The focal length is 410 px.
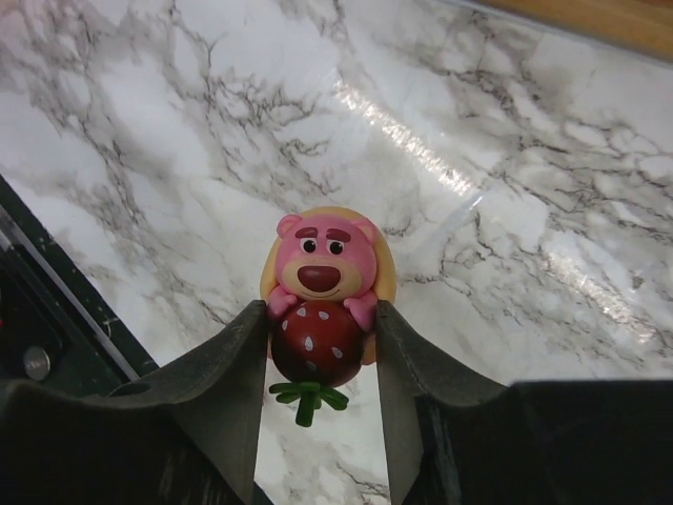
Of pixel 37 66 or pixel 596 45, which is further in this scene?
pixel 37 66

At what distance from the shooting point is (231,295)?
0.989 ft

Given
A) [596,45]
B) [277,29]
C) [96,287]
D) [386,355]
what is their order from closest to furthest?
1. [386,355]
2. [596,45]
3. [277,29]
4. [96,287]

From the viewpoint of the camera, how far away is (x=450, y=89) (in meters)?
0.251

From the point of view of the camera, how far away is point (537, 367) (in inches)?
9.49

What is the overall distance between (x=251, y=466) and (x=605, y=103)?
25.1cm

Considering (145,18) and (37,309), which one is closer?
(145,18)

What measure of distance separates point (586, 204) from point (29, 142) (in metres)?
0.436

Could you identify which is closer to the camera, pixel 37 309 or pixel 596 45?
pixel 596 45

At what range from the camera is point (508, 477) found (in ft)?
0.118

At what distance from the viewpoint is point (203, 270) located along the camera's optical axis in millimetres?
308

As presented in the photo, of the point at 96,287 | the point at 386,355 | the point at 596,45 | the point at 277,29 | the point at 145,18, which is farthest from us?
the point at 96,287

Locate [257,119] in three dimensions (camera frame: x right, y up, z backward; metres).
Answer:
(-0.058, 0.095, -0.291)

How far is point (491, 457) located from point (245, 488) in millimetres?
76

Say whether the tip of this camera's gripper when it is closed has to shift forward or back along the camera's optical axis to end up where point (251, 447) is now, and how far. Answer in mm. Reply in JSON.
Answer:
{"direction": "back", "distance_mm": 45}

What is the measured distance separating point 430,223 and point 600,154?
101 mm

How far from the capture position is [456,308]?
0.834 ft

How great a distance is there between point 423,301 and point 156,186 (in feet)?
0.720

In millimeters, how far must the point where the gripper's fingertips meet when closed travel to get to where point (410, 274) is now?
124

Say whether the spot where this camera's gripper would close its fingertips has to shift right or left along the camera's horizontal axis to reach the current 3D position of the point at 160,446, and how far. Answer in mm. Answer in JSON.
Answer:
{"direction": "left", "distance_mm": 17}

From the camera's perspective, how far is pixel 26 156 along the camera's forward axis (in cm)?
36.0

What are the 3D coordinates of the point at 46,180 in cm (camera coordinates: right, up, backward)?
(-25.3, 6.4, -35.3)

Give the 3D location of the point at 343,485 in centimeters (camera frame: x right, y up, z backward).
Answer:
(0.3, -15.8, -28.0)

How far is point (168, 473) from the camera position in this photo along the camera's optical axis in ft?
0.195

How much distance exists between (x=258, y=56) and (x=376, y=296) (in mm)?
220

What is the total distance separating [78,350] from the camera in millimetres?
348

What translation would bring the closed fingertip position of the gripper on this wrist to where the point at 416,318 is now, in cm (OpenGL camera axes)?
(5.5, -2.1, -11.3)
